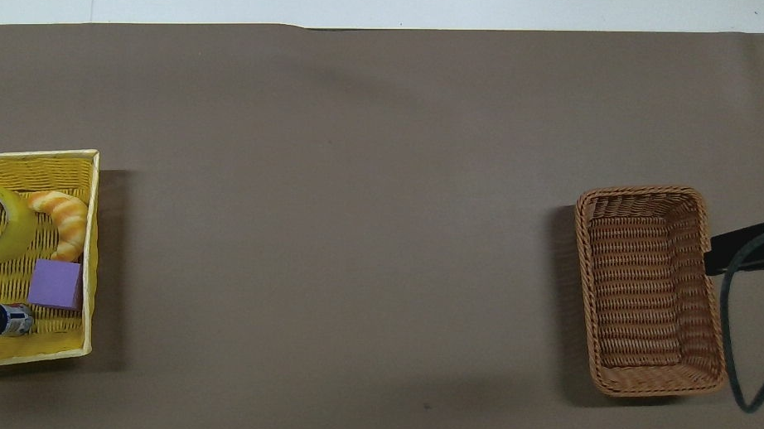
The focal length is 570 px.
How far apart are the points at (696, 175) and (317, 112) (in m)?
0.607
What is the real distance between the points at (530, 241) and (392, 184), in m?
0.234
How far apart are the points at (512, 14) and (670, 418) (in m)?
0.684
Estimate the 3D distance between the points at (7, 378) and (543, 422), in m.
0.800
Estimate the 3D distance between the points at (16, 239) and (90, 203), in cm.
12.3
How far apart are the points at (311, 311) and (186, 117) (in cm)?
36.7
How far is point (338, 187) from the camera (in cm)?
89.4
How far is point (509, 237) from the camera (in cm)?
88.8
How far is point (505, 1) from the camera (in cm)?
94.6
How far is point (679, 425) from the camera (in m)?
0.852
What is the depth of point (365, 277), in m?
0.878
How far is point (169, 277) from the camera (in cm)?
86.8
